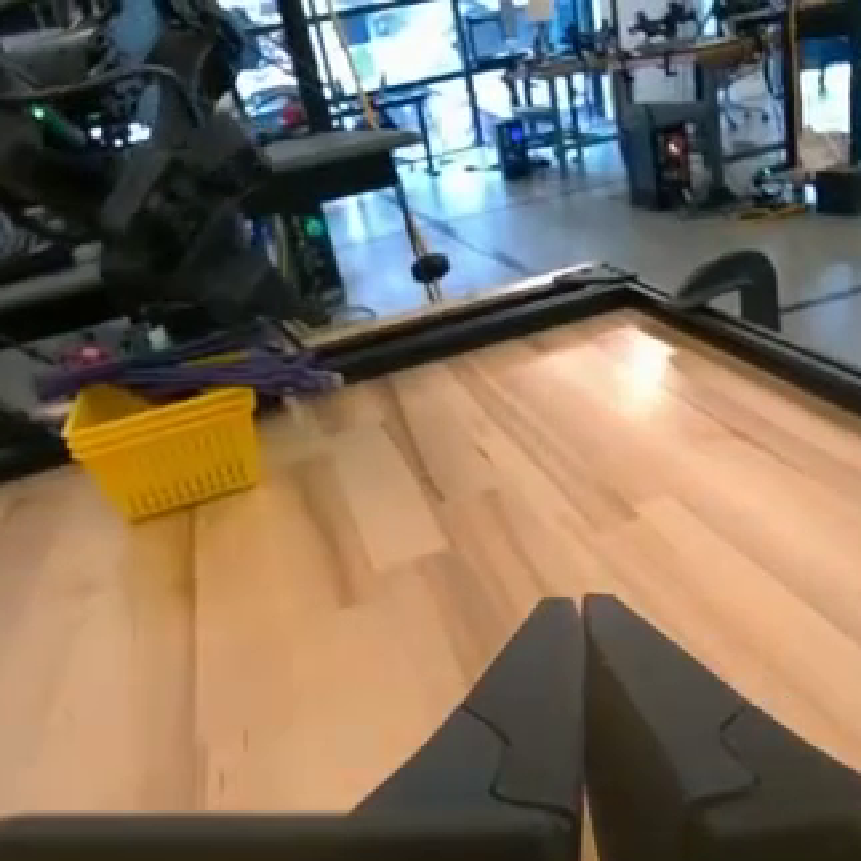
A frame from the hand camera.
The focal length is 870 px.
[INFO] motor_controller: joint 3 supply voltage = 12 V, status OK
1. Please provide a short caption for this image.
Gripper over a wooden table in a workshop
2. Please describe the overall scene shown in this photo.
The photo shows a wooden tabletop with a dark border, with a yellow plastic basket standing near its left edge and a closed gripper in the foreground. Behind the table is a bright workspace with dark machinery, desks, computer equipment and large windows.
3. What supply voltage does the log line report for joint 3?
The log line reports a supply voltage of 12 V for joint 3.
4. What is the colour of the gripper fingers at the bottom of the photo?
Dark grey or black
5. Give an estimate of the overall length of the yellow basket near column 169, row 446. Answer in a sentence.
The overall length of the yellow basket near column 169, row 446 works out to 111 mm.
